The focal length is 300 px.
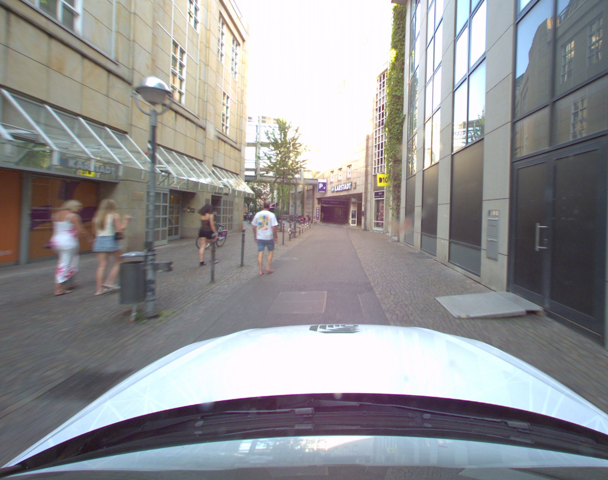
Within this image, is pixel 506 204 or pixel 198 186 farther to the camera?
pixel 198 186

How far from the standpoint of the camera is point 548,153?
3.95m

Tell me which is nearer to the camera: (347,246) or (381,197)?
(347,246)

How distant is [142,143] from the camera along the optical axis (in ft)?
34.4

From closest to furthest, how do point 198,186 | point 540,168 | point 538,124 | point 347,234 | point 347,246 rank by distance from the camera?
point 540,168
point 538,124
point 347,246
point 198,186
point 347,234

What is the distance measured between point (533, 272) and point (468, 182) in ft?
9.76

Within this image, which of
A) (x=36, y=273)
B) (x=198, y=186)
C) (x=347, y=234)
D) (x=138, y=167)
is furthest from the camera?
(x=347, y=234)

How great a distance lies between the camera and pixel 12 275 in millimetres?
7059

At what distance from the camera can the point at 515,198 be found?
4.85 meters

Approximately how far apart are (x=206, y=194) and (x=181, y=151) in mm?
2856

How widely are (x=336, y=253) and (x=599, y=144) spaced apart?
28.6 feet

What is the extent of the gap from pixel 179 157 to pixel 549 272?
13381 millimetres

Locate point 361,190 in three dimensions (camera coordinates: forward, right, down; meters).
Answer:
(25.80, 5.14, -4.36)

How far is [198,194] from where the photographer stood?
15.3 meters

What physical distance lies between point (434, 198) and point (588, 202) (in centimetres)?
630

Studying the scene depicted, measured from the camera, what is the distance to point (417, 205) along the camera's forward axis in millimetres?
11477

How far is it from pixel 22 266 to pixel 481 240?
10.7 m

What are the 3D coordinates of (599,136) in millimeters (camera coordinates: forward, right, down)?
(3099, 3430, -1177)

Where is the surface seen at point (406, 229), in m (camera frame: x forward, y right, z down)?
(13.81, 4.86, -0.48)

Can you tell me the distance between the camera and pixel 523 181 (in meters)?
4.57

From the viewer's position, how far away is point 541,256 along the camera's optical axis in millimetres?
4213

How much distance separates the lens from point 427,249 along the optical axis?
1048cm

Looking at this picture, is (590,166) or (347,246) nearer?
(590,166)
